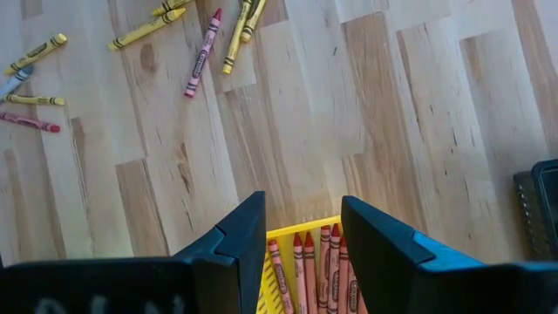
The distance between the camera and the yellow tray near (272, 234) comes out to 0.217 metres.
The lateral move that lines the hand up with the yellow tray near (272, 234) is 0.020 metres to the left.
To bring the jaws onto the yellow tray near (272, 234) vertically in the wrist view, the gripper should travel 0.076 metres down.
